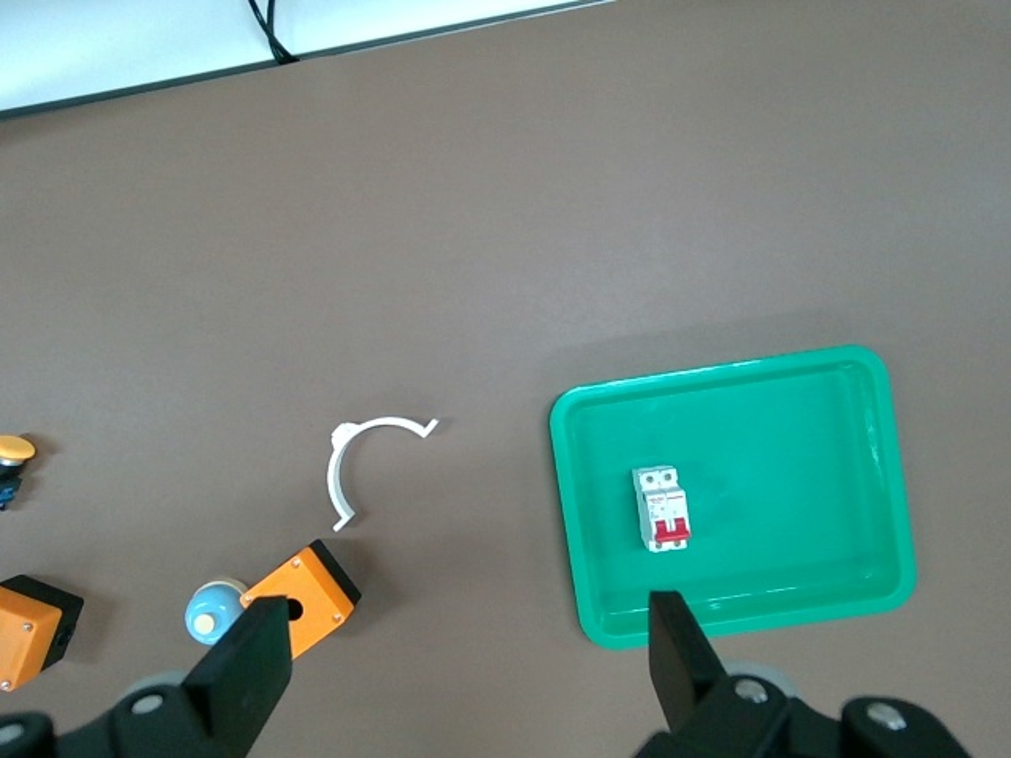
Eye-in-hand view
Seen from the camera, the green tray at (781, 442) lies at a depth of 25 inches.
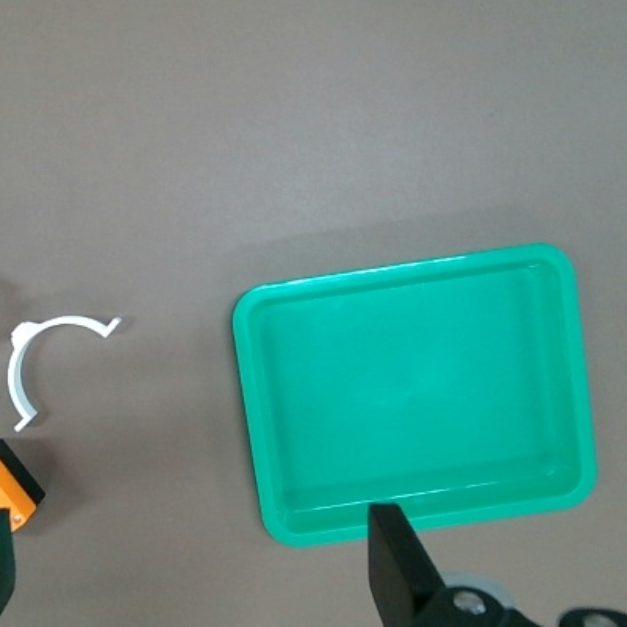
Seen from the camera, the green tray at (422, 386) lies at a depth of 24 inches.
